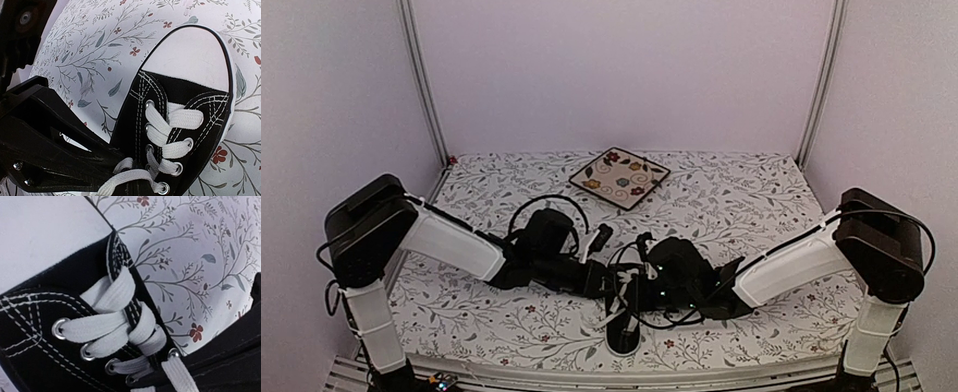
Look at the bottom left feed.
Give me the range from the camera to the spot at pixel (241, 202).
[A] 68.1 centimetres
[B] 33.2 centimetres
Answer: [B]
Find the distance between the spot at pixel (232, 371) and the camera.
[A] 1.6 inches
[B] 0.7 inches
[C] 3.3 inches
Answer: [C]
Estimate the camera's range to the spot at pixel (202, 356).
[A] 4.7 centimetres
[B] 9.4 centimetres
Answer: [B]
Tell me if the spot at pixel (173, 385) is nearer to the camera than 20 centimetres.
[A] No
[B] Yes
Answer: [B]
